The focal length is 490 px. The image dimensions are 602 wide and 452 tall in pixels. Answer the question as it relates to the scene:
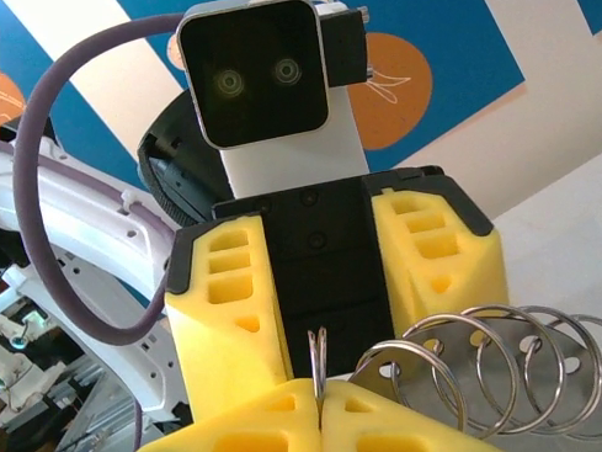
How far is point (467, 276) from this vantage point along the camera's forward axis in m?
0.104

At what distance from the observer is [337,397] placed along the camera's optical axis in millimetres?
81

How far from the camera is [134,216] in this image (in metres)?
0.319

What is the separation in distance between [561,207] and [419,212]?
0.563 meters

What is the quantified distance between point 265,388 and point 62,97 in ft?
2.373

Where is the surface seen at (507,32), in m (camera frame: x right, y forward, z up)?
(0.289, 0.665, 0.270)

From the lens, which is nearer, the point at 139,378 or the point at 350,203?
the point at 350,203

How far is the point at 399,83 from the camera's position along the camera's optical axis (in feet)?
2.252

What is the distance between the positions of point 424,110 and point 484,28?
0.135 m

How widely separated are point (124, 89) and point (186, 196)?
0.519 metres

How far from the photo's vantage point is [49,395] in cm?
124.8

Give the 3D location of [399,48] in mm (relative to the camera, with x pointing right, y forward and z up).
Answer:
(138, 671, 248)

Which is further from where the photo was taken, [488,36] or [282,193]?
[488,36]

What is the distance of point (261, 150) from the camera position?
0.548ft

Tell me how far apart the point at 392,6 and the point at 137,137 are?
16.00 inches

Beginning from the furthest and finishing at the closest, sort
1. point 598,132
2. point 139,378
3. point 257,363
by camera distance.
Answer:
point 598,132 > point 139,378 > point 257,363

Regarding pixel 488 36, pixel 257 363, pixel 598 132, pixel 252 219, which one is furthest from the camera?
pixel 598 132

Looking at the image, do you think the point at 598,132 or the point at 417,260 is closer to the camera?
the point at 417,260

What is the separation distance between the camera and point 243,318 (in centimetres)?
10.4

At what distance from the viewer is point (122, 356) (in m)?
0.436

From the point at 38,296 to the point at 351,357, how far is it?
34.9 cm

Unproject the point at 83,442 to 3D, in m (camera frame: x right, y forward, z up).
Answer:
(-0.403, 0.898, -0.401)

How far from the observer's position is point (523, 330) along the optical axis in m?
0.104
